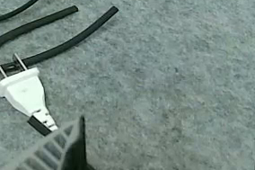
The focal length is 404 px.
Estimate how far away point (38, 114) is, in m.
0.19
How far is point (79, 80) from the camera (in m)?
0.21
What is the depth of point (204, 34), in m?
0.27
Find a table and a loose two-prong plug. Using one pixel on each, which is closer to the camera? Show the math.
Table: pixel (219, 50), depth: about 26.5 cm
Loose two-prong plug: pixel (23, 89), depth: about 19.4 cm
Comparison: 19.4 < 26.5
Closer: loose two-prong plug
